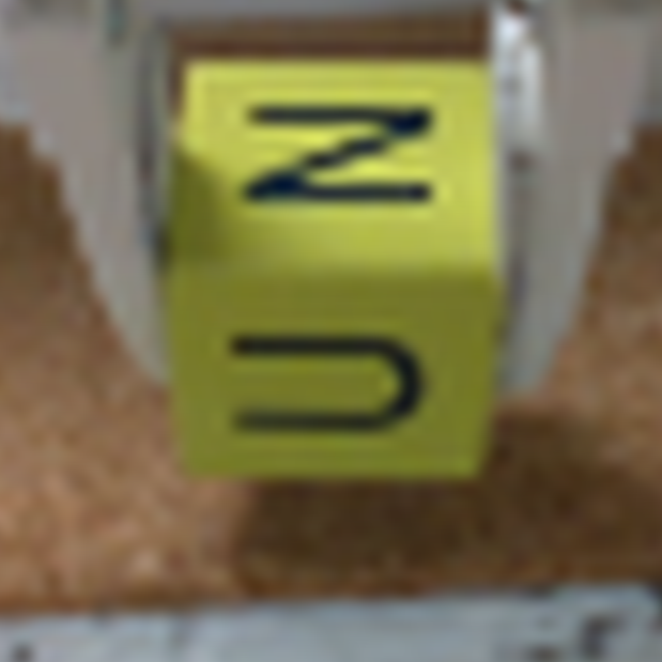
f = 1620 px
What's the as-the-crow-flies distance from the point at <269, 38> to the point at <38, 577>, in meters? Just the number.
0.308
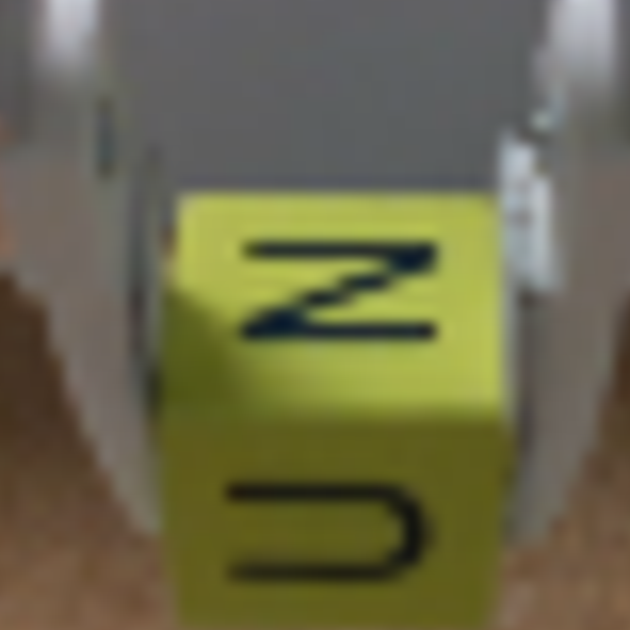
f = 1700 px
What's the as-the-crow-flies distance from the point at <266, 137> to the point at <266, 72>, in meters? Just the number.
0.021
